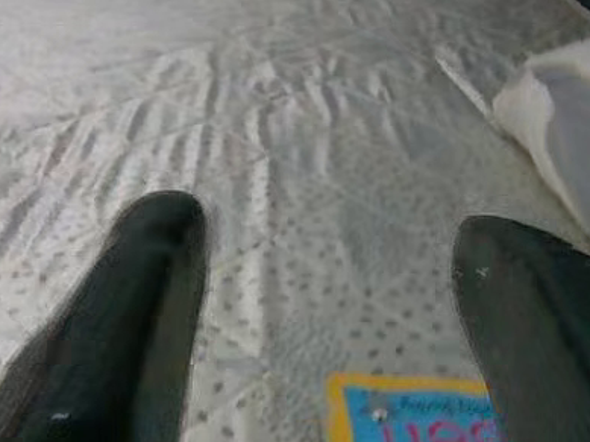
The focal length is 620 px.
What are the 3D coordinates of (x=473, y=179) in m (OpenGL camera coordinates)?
(0.181, 0.042, -0.628)

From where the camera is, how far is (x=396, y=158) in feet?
2.132

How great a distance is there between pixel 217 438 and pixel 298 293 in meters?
0.135

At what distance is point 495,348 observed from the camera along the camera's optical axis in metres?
0.089

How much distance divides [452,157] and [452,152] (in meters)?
0.011

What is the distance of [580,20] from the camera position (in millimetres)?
1041

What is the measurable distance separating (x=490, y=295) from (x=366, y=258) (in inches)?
16.72

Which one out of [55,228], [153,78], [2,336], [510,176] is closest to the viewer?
[2,336]

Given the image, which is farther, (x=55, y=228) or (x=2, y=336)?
(x=55, y=228)

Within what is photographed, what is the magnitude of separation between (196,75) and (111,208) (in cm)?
29.6

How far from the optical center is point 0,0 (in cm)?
95.8

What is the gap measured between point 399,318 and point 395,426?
0.097 meters

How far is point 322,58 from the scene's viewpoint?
2.784 ft

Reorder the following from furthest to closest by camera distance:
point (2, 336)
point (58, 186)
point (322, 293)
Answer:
point (58, 186) → point (322, 293) → point (2, 336)

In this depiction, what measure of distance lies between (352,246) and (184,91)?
33.4 centimetres

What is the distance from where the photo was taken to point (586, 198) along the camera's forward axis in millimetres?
519

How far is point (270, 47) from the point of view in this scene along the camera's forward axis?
0.867m

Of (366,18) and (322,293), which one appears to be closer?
(322,293)

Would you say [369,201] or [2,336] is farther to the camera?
[369,201]

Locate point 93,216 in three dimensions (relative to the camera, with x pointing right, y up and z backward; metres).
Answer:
(-0.176, 0.004, -0.538)

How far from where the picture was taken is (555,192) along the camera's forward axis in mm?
589

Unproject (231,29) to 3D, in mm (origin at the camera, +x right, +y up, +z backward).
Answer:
(-97, 288, -917)

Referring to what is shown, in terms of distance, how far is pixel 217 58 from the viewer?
826mm
